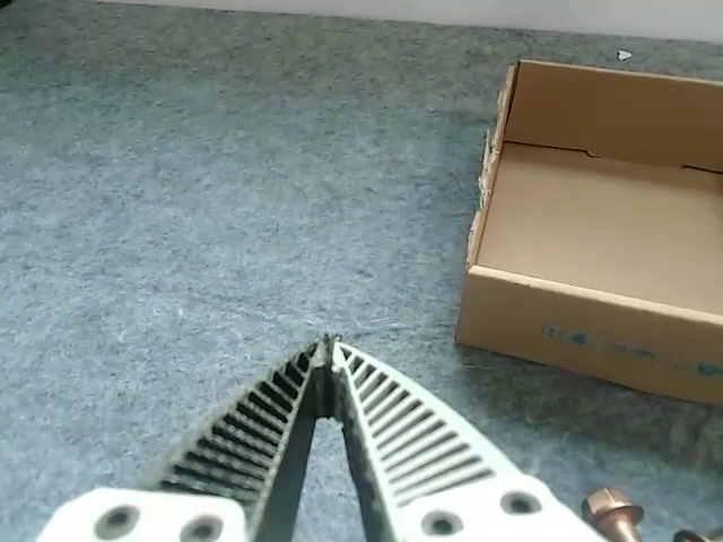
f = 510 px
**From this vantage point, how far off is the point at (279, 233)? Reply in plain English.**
Its depth is about 0.274 metres.

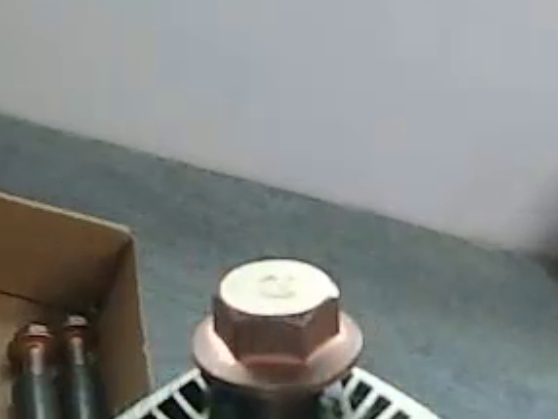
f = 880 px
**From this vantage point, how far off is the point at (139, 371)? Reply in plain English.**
Its depth is about 0.335 metres.

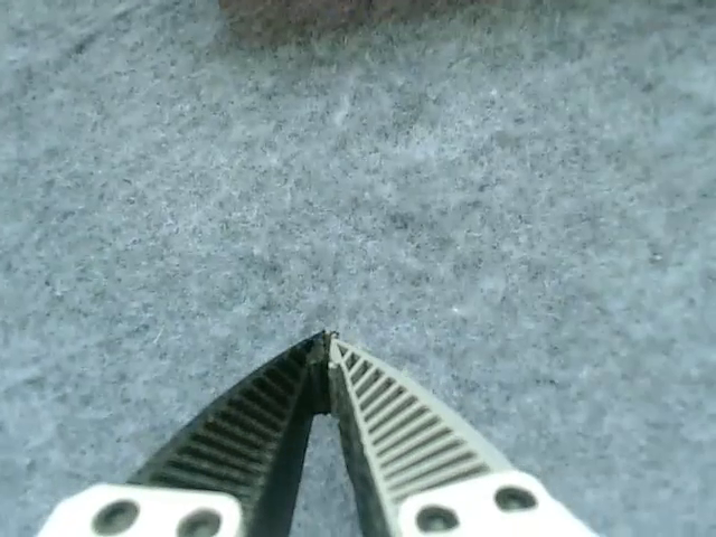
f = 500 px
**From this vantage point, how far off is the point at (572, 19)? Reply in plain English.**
Its depth is about 0.143 metres.

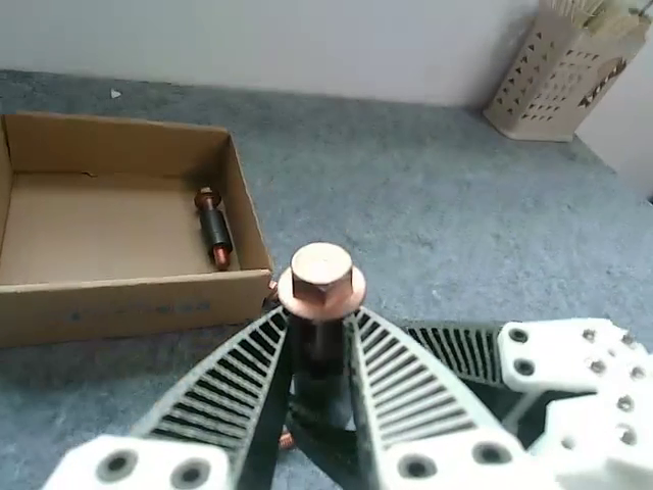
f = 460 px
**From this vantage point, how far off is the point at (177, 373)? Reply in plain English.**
Its depth is about 0.268 metres.

